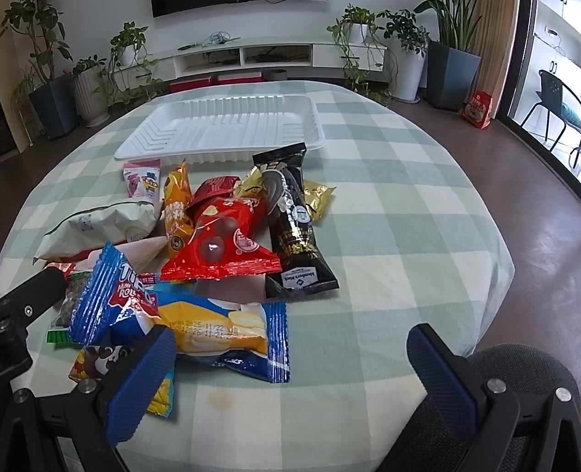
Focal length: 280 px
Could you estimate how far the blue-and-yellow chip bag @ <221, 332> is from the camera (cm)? 14.3 centimeters
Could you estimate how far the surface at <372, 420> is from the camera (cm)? 13.5 centimeters
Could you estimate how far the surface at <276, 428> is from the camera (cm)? 13.5 centimeters
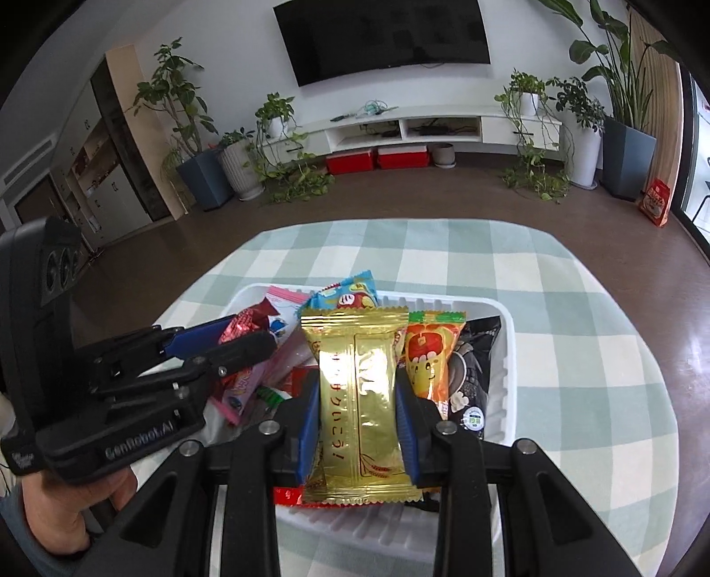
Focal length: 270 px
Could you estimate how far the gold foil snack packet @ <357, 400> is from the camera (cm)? 10.0 centimeters
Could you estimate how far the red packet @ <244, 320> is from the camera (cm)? 16.2 centimeters
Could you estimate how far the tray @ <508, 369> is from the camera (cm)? 16.0 centimeters
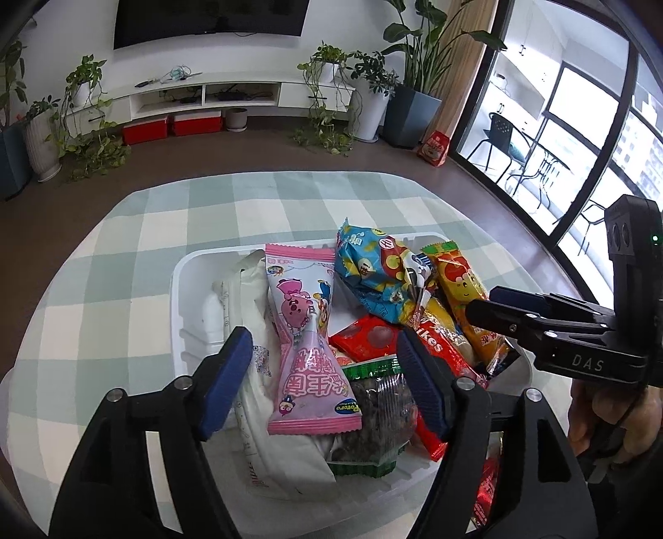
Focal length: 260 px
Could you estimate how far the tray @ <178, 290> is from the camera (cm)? 15.0 centimeters
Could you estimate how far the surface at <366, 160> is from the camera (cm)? 161.0 centimeters
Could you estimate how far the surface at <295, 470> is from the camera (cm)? 9.3 centimeters
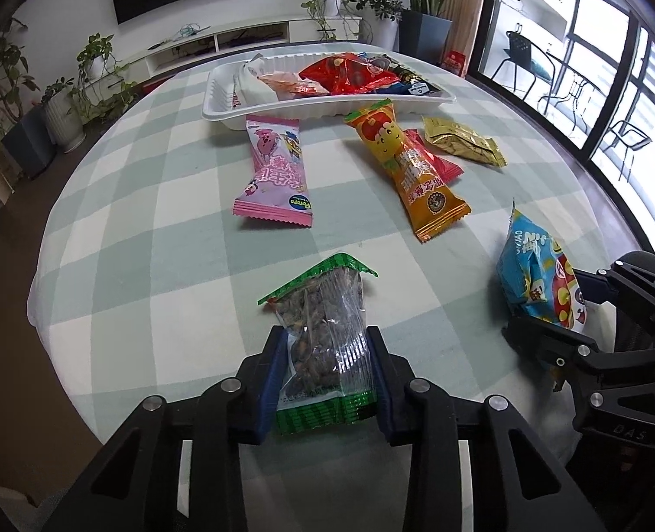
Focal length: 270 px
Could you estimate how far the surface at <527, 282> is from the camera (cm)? 10.7 centimeters
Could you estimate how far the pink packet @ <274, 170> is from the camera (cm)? 16.1 centimeters
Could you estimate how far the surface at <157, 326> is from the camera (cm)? 12.6 centimeters
